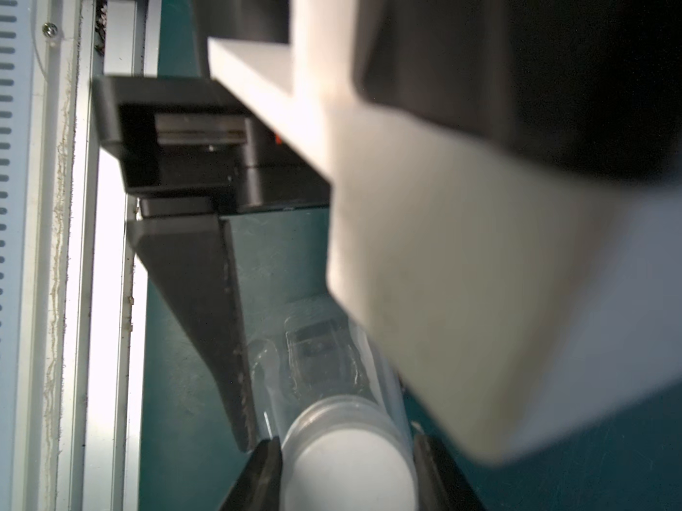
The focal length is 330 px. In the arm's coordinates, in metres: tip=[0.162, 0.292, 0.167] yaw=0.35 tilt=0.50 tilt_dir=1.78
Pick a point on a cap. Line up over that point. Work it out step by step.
Cap: at (350, 503)
Where the gripper would land: (339, 458)
Error right in the image: about 0.002 m
Error up in the image: about -0.006 m
Image right, in the arm's axes = (cos(yaw), sin(yaw)) = (cos(0.35), sin(0.35)) = (0.939, 0.343)
Image up, in the arm's axes = (-sin(yaw), cos(yaw)) = (-0.343, 0.939)
Move = error right * image right + error up * image up = 0.002 * (0.939, 0.343) + (-0.006) * (-0.343, 0.939) = (0.004, -0.005) m
Target = tip + move = (0.162, 0.292) + (0.004, -0.005) = (0.166, 0.287) m
Distance to move = sqrt(0.004^2 + (-0.005)^2) = 0.006 m
Lined up before moving (within 0.02 m)? 0.006 < 0.02, so yes
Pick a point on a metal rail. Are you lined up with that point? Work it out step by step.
Metal rail: at (107, 302)
Where the gripper would land: (339, 458)
Error right in the image: about -0.163 m
Error up in the image: about 0.032 m
Image right, in the arm's axes = (cos(yaw), sin(yaw)) = (cos(0.35), sin(0.35)) = (0.939, 0.343)
Image up, in the arm's axes = (-sin(yaw), cos(yaw)) = (-0.343, 0.939)
Move = error right * image right + error up * image up = -0.163 * (0.939, 0.343) + 0.032 * (-0.343, 0.939) = (-0.164, -0.026) m
Target = tip + move = (0.162, 0.292) + (-0.164, -0.026) = (-0.002, 0.266) m
Distance to move = sqrt((-0.164)^2 + (-0.026)^2) = 0.166 m
Lined up (within 0.02 m)? 0.166 >= 0.02, so no
